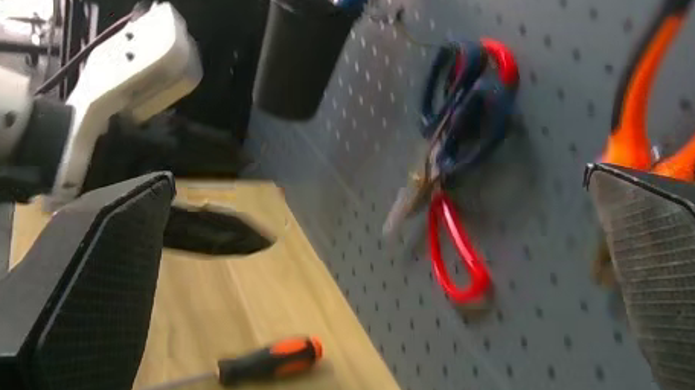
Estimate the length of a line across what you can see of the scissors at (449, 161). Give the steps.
Real span ~ 16.1 cm
Edge pixels: (434, 274), (465, 43)
Span in pixels = sqrt((465 - 434)**2 + (274 - 43)**2) = 233 px
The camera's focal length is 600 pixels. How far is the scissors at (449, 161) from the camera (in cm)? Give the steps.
Depth = focal length * real span / span in pixels = 600 * 16.1 / 233 = 41.5 cm
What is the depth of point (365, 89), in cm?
53.6
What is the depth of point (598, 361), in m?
0.312
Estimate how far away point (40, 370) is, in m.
0.061
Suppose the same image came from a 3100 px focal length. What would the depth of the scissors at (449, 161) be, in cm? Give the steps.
Depth = focal length * real span / span in pixels = 3100 * 16.1 / 233 = 214.2 cm
